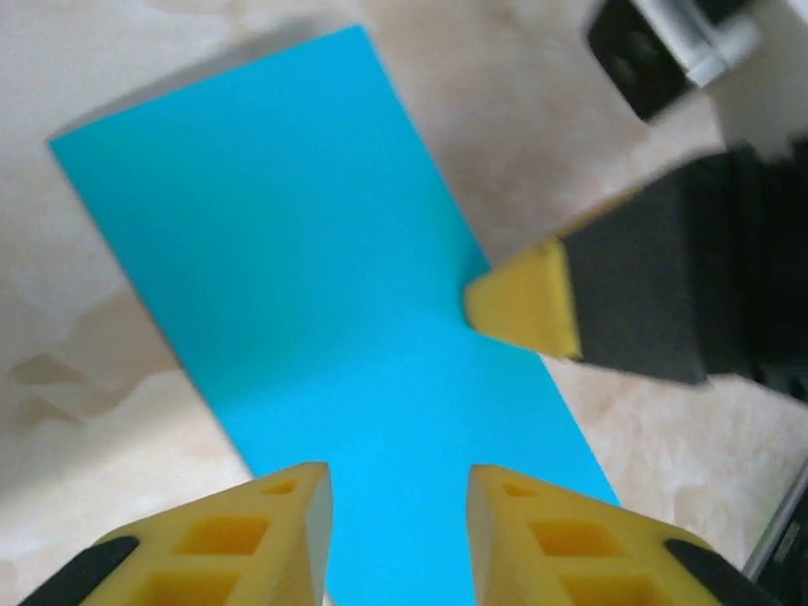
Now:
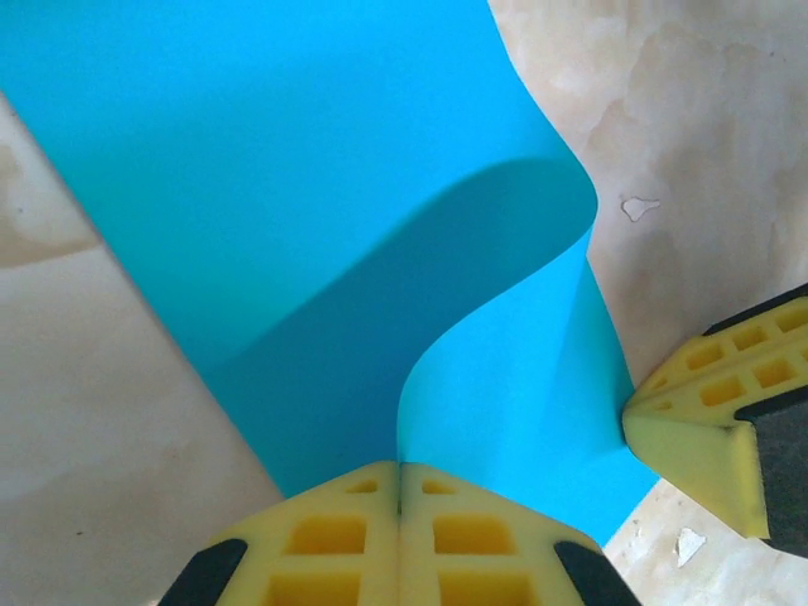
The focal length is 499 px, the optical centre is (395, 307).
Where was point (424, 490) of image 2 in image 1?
on the gripper
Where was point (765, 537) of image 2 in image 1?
moved
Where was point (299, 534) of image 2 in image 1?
on the gripper
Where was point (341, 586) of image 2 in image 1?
on the gripper
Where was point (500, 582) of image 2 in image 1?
on the gripper
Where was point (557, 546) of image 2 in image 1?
on the gripper
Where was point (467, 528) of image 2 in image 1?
on the gripper
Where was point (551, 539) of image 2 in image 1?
on the gripper
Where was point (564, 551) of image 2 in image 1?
on the gripper
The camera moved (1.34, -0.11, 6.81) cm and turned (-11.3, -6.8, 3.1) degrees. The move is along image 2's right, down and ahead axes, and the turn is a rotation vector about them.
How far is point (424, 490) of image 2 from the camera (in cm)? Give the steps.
Match in image 1: it moves with the camera, so can't triangulate
Depth by eye ≈ 8.1 cm
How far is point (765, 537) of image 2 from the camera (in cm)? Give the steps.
Match in image 1: it moved, so can't triangulate
Depth by eye ≈ 11.6 cm
